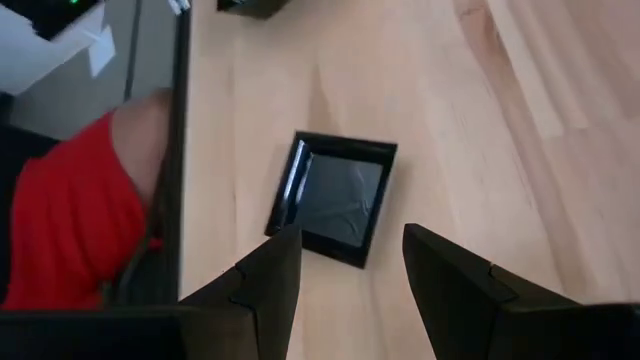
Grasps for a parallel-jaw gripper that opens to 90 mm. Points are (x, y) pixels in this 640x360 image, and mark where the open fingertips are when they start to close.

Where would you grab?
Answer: [[275, 180], [405, 215]]

